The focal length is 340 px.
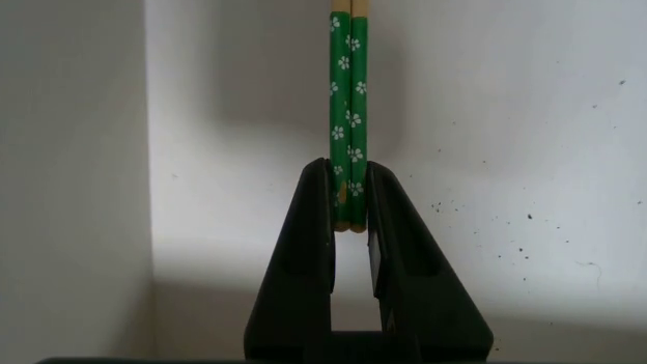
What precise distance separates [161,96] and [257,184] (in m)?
0.064

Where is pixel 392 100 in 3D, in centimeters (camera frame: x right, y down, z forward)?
(3.3, -3.9, 16.2)

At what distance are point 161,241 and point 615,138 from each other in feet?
0.782

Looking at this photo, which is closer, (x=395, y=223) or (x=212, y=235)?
(x=395, y=223)

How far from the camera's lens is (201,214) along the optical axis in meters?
0.183

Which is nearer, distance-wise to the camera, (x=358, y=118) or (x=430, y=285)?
(x=430, y=285)

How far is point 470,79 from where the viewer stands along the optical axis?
0.518 feet

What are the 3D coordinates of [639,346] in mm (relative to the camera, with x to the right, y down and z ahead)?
(182, 95, 195)

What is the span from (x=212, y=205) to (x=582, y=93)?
19.1cm

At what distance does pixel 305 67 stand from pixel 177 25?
0.062 m

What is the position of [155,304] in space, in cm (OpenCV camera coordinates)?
(-9.8, 7.1, 19.5)

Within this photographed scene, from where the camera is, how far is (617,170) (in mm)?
168

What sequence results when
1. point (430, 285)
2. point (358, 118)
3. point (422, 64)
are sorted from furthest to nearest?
point (422, 64)
point (358, 118)
point (430, 285)

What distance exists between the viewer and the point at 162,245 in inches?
7.35

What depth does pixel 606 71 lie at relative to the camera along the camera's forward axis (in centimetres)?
15.4

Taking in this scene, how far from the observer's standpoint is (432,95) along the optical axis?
16.1 centimetres

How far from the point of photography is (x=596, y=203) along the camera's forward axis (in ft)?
0.568

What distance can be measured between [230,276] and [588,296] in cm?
20.1

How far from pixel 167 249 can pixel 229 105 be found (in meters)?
0.088

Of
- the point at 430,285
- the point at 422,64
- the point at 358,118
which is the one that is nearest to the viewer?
the point at 430,285

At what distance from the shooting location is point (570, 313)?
192mm

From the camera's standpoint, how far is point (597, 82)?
0.512 ft

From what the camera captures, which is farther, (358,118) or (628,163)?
(628,163)
